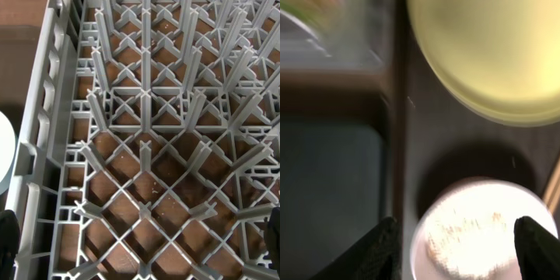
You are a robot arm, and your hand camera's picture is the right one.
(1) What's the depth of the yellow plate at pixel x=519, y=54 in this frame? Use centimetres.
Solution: Roughly 21.3 cm.
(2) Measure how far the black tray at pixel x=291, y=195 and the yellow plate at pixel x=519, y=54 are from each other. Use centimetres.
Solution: roughly 23.3 cm
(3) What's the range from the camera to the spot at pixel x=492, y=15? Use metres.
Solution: I'd say 0.208 m.
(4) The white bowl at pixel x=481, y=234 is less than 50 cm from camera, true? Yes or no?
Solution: yes
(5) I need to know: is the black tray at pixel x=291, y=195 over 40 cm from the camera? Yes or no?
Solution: no
